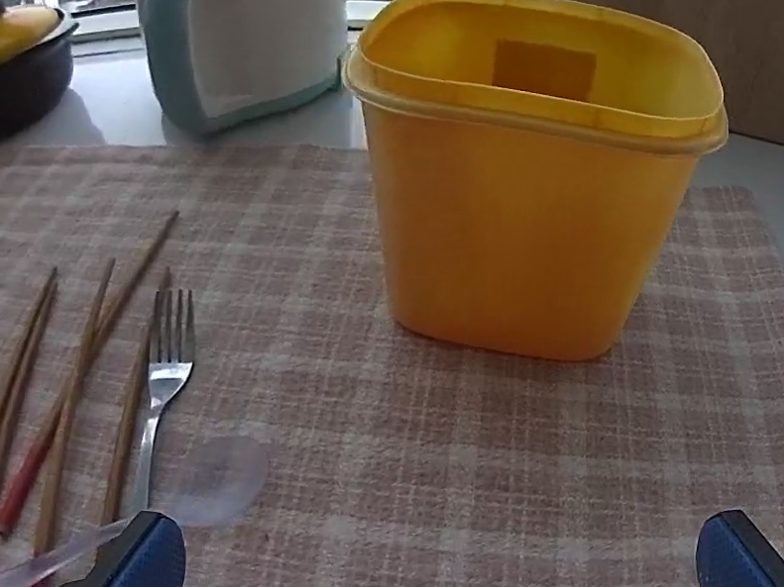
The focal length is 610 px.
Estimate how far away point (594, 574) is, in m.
0.225
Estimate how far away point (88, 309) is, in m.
0.302
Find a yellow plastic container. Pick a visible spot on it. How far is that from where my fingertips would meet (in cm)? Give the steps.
Where the fingertips would meet: pixel (448, 507), depth ≈ 12.9 cm
Yellow plastic container: pixel (539, 138), depth ≈ 19.0 cm
Forward = object depth − fingertip depth = 19.0 − 12.9 = 6.1 cm
Right of the fingertips ≈ 3.0 cm
Down from the fingertips ≈ -10.2 cm
Distance = √(forward² + right² + down²) = √(6.1² + 3.0² + (-10.2)²) = 12.3 cm
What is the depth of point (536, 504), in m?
0.245
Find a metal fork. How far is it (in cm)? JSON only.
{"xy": [169, 365], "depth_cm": 27.9}
